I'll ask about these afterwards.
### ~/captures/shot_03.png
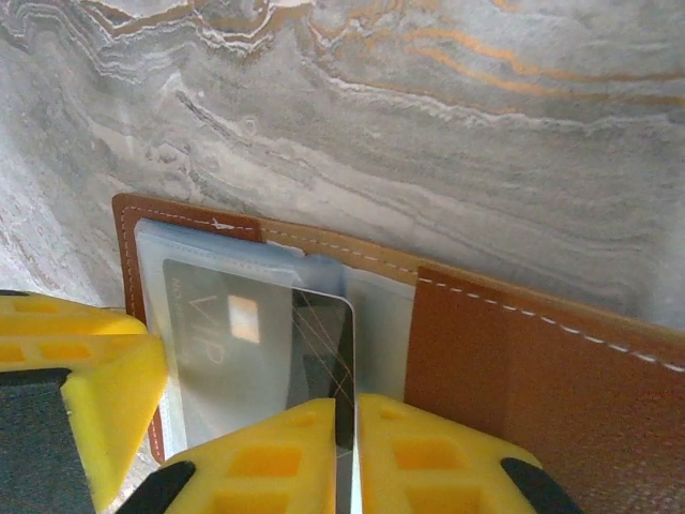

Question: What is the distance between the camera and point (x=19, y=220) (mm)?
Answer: 173

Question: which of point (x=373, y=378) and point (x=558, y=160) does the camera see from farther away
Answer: point (x=373, y=378)

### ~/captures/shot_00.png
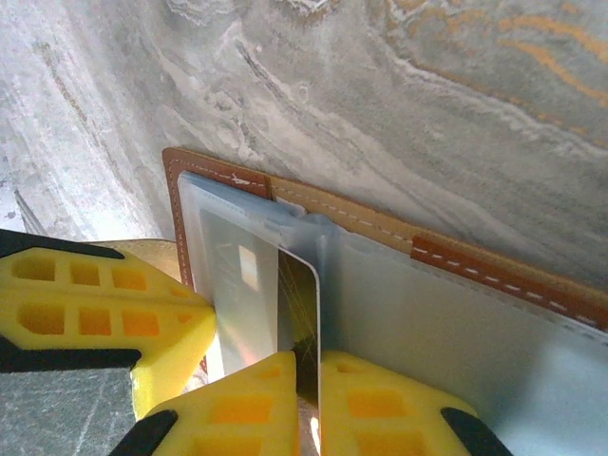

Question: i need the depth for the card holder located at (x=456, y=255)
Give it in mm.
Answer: 65

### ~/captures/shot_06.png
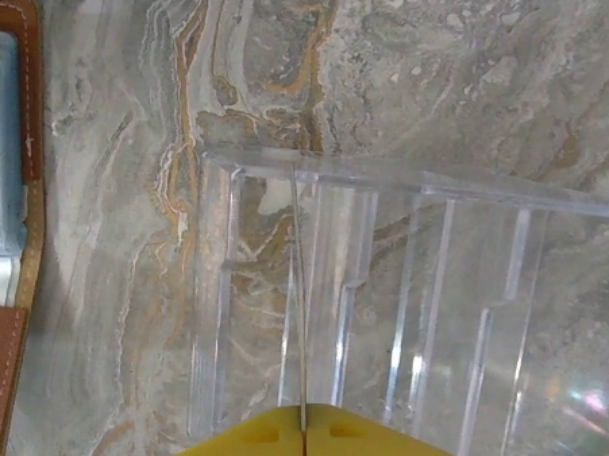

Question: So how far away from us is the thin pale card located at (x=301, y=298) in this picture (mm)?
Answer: 179

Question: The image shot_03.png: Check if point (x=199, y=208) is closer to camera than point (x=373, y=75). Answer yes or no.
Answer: no

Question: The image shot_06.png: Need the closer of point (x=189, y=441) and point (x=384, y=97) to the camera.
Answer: point (x=384, y=97)

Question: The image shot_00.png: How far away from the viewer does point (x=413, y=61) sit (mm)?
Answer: 61

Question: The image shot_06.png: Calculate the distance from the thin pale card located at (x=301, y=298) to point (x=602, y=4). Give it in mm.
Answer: 130

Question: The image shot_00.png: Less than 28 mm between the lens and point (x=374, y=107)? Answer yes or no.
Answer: no

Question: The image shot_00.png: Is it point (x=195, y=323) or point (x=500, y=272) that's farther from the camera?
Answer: point (x=195, y=323)

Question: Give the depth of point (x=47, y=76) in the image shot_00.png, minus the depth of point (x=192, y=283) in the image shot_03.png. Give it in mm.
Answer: 118

